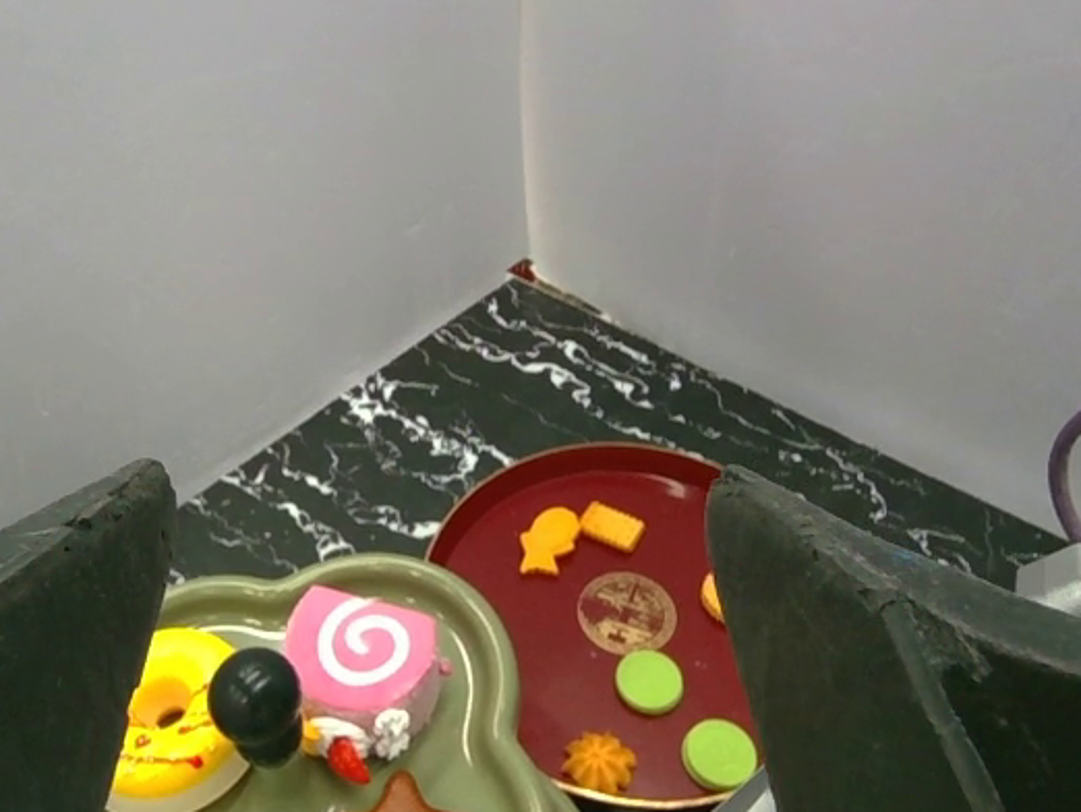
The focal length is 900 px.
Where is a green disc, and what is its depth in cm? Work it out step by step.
Pixel: (647, 674)
Edges: (616, 682), (682, 682)
Apparent size = 682 - 616 = 66 px
Actual size: about 4.5 cm
Depth = focal length * actual size / apparent size = 900 * 4.5 / 66 = 61.4 cm
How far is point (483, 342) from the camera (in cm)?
90.5
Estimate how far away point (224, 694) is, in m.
0.274
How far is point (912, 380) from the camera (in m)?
0.744
